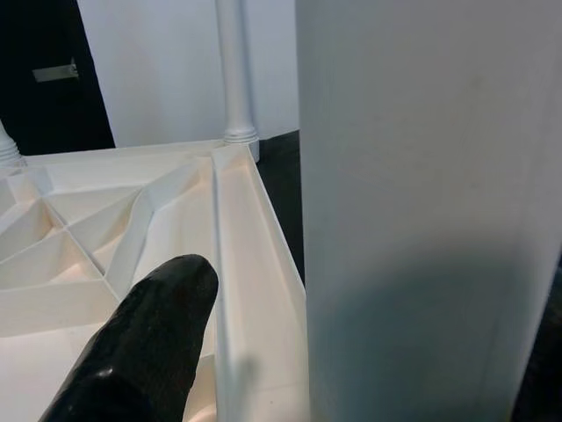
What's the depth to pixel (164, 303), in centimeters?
7.2 centimeters
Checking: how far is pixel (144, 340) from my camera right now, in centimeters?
6.6 centimeters
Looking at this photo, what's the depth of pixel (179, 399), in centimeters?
7.3 centimeters
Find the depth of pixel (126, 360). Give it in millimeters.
61 millimeters
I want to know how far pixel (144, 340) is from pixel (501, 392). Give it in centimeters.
6.7 centimeters
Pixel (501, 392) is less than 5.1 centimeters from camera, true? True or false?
False
